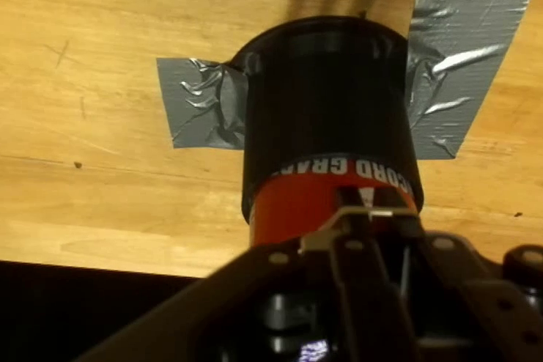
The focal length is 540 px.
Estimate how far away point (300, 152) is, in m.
0.212
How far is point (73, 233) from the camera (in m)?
0.399
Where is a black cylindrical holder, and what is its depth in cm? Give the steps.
Location: (322, 64)
Opposite edges: (245, 123), (405, 110)
Apparent span = √((405 − 245)² + (123 − 110)²) = 161 px
Actual span ≈ 7.1 cm
Depth = focal length × actual span ÷ apparent span = 540 × 7.1 ÷ 161 = 23.8 cm
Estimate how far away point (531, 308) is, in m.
0.096
